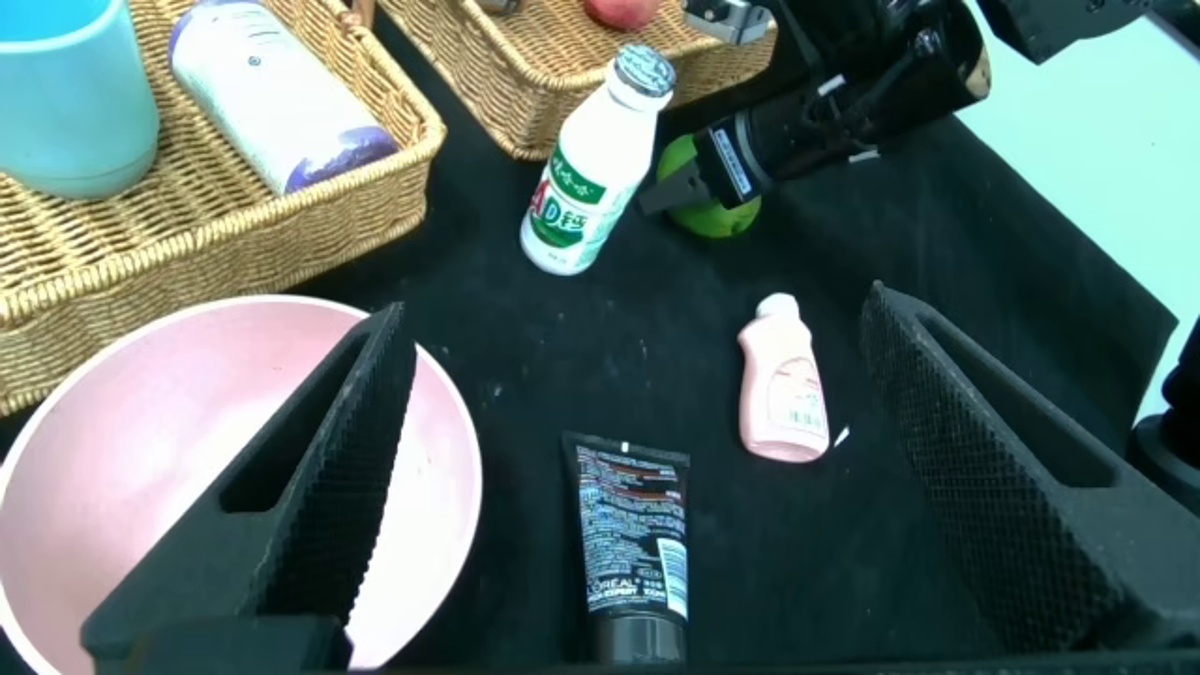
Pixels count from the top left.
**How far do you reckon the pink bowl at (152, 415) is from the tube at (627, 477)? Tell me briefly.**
About 0.213 m, straight-line.

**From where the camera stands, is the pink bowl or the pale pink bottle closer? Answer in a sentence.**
Pretty sure it's the pink bowl.

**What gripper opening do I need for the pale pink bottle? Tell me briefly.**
Probably around 0.046 m.

